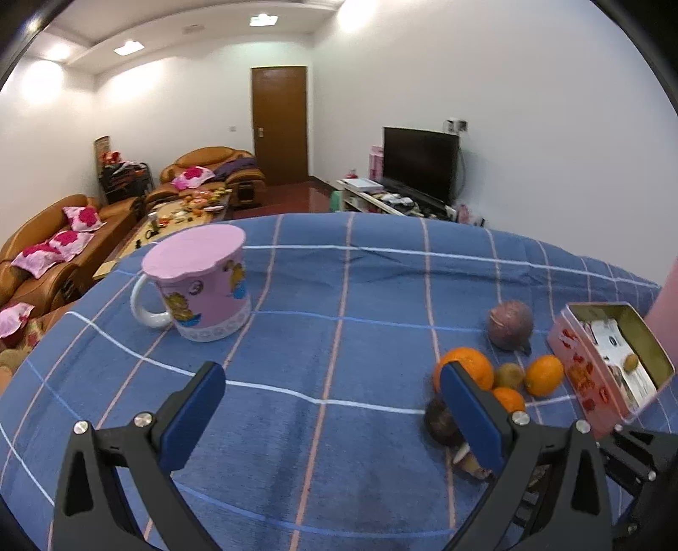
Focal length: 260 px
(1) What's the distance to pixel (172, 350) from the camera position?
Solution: approximately 21 centimeters
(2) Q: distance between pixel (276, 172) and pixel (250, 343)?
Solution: approximately 422 centimeters
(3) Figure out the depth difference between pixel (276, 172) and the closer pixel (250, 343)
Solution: approximately 364 centimeters
